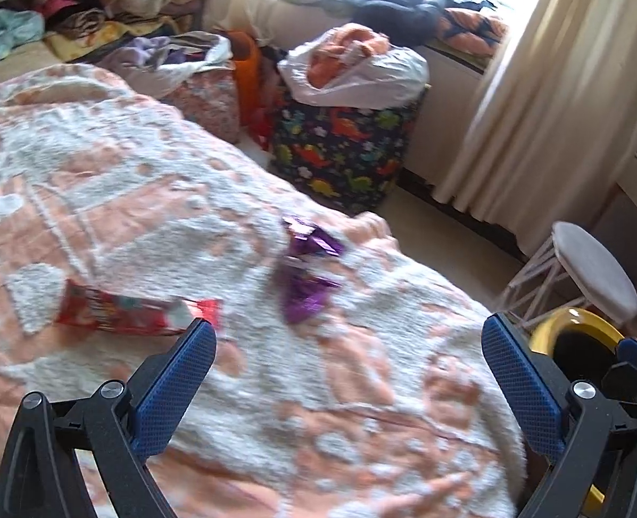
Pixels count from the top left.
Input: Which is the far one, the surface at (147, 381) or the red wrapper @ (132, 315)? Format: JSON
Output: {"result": "red wrapper @ (132, 315)"}
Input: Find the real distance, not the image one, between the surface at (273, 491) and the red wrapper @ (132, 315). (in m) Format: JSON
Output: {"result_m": 0.126}
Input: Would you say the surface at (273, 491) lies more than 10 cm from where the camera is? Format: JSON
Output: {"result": true}
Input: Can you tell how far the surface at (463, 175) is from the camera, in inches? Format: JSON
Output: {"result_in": 45.5}
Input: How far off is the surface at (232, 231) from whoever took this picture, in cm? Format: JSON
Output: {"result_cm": 25.6}
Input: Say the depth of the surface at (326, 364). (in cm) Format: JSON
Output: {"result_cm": 20.7}
